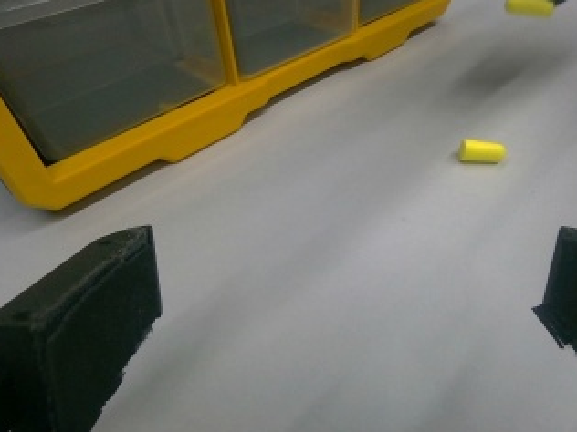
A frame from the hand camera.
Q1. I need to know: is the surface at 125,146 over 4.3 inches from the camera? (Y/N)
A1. Y

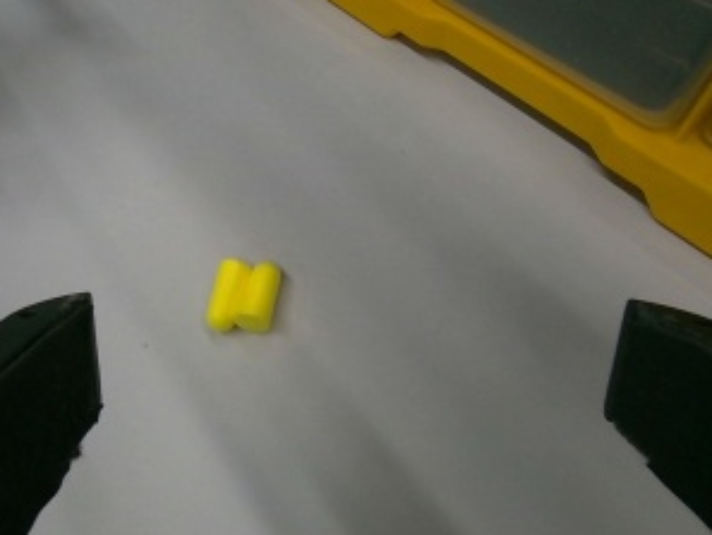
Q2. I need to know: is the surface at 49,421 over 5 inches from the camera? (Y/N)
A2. N

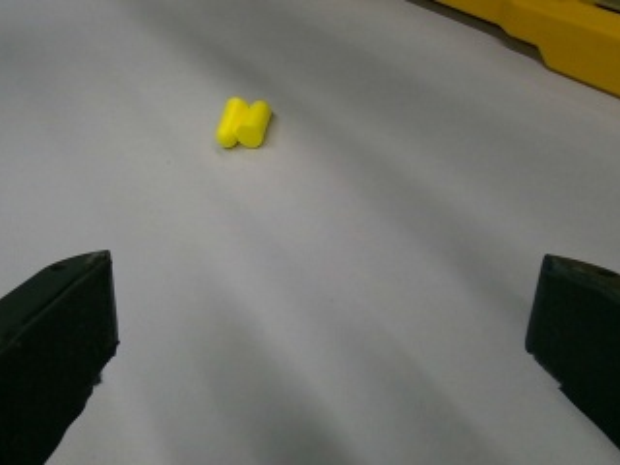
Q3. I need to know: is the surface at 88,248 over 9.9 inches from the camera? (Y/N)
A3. N

